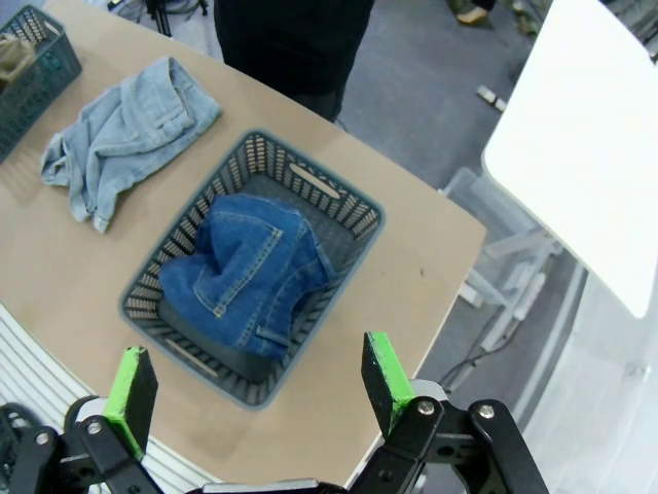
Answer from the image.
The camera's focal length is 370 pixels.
Query: Moving the pale denim located at (145,120) away from the photo's centre by pulling: which side is the puller on, left or right?
Result: Left.
Query: Which way could the darker denim located at (259,257) slide in the image and risk hitting the pale denim located at (145,120), right or left?
Result: Left.
Query: If you convert top-origin pixel y to y-up coordinates using y' = height - y, which has the smaller y', the darker denim located at (259,257) or the pale denim located at (145,120)?
Result: The darker denim.
